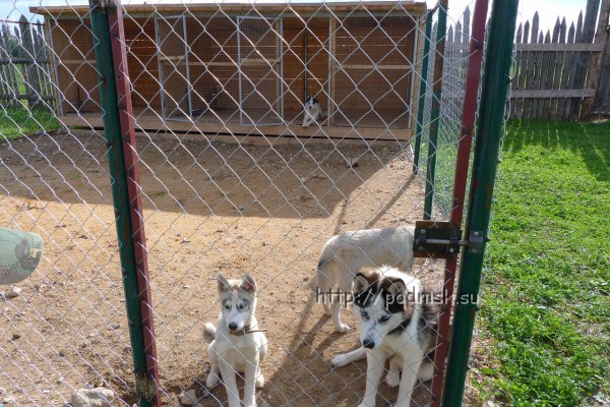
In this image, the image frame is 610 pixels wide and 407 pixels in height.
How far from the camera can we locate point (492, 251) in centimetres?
416

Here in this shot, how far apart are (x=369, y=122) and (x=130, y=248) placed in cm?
782

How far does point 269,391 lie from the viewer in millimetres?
2732

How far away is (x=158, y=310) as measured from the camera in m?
3.46

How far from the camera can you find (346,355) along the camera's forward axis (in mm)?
2943

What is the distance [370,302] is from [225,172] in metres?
5.29

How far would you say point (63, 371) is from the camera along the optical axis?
2.76 m

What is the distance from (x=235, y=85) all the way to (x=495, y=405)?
9481 millimetres

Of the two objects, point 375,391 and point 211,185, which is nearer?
point 375,391

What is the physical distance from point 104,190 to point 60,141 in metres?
3.75

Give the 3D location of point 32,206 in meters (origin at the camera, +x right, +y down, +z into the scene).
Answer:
(-3.33, 0.03, 5.68)

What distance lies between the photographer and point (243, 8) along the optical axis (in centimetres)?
780

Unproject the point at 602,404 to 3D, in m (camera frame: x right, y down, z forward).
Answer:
(1.55, 1.05, 2.43)

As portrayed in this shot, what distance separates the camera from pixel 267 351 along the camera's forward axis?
10.1 feet

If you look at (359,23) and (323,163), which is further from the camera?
(359,23)

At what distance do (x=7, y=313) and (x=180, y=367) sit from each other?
1467 millimetres

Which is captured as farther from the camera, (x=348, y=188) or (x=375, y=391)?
(x=348, y=188)

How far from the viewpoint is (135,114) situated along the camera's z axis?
10680 mm

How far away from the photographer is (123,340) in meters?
3.09

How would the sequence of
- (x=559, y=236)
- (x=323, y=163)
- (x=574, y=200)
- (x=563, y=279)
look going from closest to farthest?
1. (x=563, y=279)
2. (x=559, y=236)
3. (x=574, y=200)
4. (x=323, y=163)

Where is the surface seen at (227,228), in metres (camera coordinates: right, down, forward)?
(-0.84, 0.27, 5.04)

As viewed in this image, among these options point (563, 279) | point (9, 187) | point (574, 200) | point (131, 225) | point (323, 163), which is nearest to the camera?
point (131, 225)

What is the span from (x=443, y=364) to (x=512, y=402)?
0.88 metres
